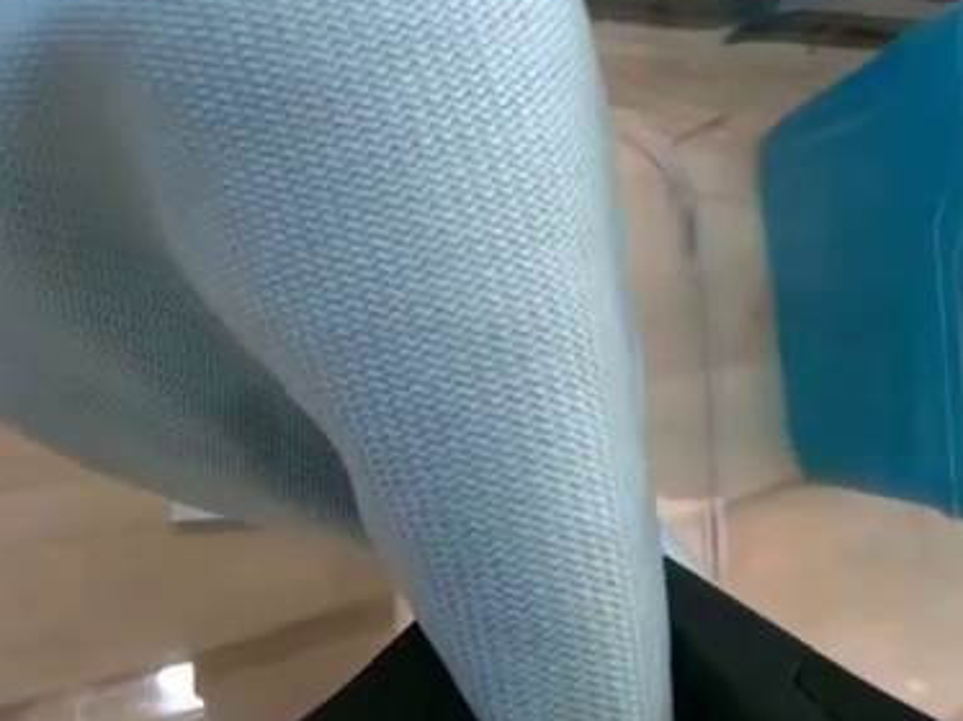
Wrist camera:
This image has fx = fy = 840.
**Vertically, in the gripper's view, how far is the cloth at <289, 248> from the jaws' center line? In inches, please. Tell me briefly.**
Looks like 1.8in up.

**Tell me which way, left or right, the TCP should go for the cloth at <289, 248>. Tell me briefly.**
It's left for the cloth at <289, 248>.

